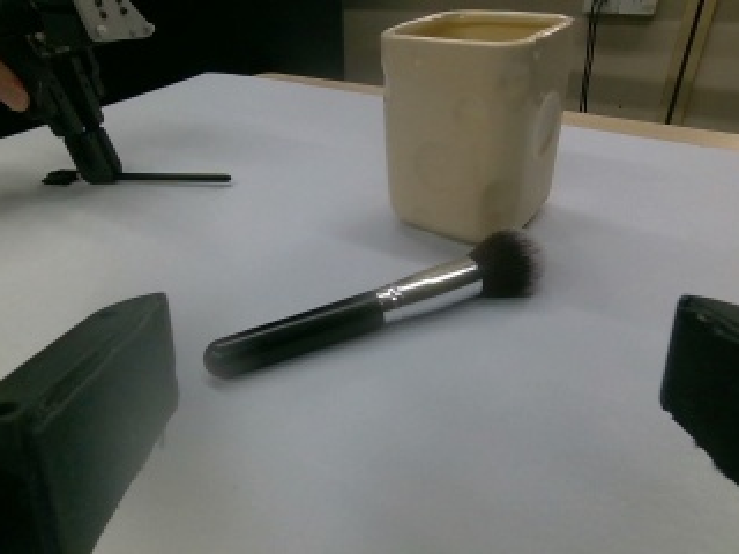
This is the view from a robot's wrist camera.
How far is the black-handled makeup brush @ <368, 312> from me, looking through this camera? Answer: around 22.4 centimetres
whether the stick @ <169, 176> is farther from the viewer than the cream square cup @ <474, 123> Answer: yep
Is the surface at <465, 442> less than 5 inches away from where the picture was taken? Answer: nope
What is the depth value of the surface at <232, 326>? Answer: around 24.3 centimetres
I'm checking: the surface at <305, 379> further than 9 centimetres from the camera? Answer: yep
